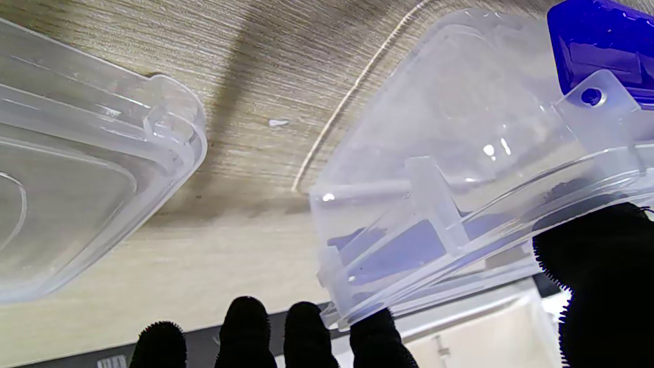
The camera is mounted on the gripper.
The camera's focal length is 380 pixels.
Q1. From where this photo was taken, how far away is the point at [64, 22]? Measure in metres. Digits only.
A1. 0.085

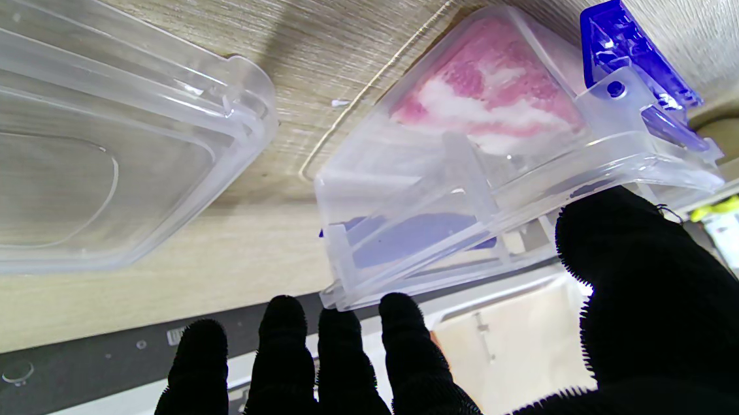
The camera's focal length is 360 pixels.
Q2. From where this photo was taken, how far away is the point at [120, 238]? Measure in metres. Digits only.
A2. 0.184

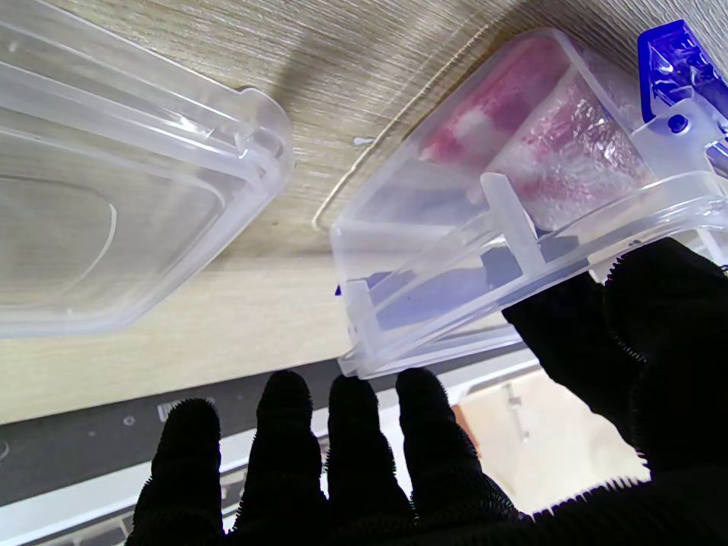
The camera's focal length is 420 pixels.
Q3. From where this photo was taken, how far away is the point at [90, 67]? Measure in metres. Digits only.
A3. 0.092

